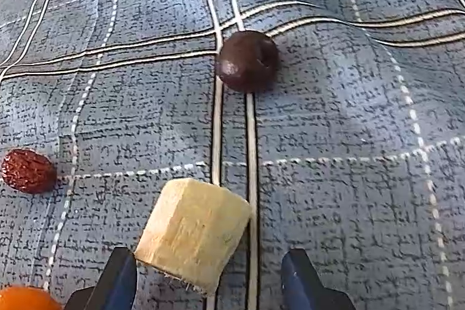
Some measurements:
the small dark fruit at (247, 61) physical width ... 2.7 cm
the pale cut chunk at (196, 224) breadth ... 2.9 cm
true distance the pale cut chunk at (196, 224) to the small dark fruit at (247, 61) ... 8.0 cm
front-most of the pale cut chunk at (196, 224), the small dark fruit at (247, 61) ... the pale cut chunk
